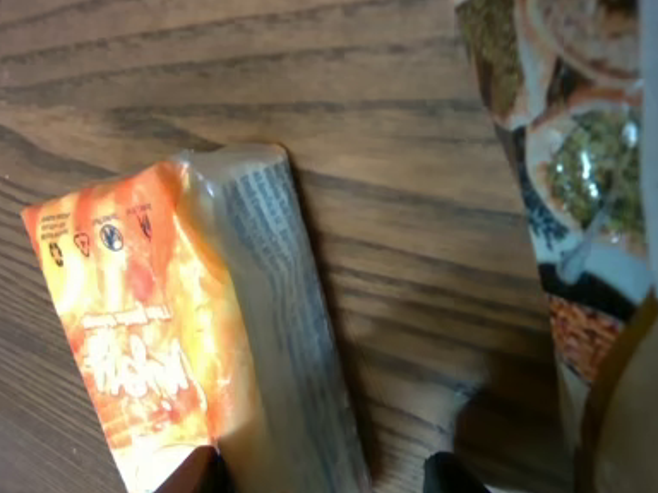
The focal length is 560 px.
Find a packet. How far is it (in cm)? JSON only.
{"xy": [170, 249], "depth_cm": 8.1}
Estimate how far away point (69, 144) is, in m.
0.132
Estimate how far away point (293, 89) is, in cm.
9.2
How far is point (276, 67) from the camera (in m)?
0.092
